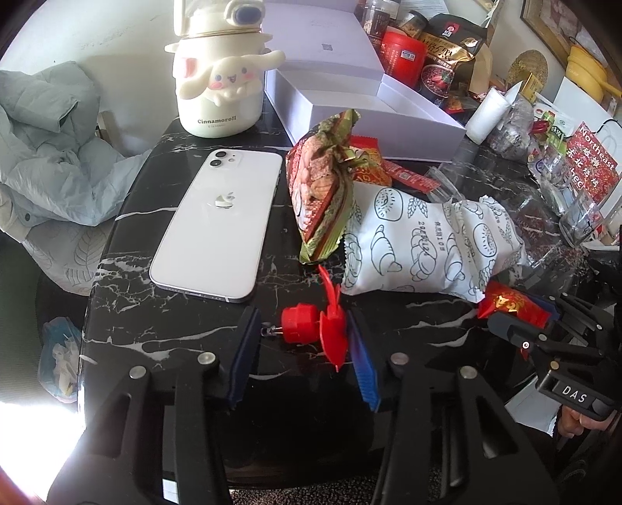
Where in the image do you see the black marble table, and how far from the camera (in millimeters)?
(175, 319), 124 millimeters

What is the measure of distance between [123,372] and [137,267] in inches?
2.89

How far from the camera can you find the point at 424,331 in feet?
0.457

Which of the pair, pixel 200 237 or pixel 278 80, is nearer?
pixel 200 237

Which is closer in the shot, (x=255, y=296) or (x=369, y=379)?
(x=369, y=379)

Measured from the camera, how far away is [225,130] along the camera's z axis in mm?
216

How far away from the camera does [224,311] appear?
0.132 m

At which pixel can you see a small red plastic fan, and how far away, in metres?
(311, 326), 0.108 metres

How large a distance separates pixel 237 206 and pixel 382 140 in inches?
6.54

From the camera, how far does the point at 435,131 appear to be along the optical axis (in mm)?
228

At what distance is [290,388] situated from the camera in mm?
113

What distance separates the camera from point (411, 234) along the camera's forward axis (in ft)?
0.442

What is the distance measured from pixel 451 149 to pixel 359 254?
25.0 centimetres

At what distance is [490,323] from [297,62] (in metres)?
0.428

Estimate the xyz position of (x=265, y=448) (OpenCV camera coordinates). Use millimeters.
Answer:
(-20, 104, 91)

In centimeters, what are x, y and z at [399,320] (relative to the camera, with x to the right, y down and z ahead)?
(6.3, 4.7, 14.2)

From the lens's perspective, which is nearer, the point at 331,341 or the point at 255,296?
the point at 331,341

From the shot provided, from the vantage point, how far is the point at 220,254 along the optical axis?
14.5 cm

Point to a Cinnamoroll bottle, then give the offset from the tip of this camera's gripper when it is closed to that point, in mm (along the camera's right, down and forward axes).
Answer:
(218,86), offset (-73, -175, 30)

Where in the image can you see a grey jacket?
(51, 155)

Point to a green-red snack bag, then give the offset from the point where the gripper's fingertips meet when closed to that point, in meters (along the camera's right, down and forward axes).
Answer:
(323, 187), offset (0.011, -0.068, -0.004)

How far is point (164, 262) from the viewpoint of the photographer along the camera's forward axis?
135 millimetres

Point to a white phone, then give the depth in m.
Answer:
(218, 225), 0.157 m
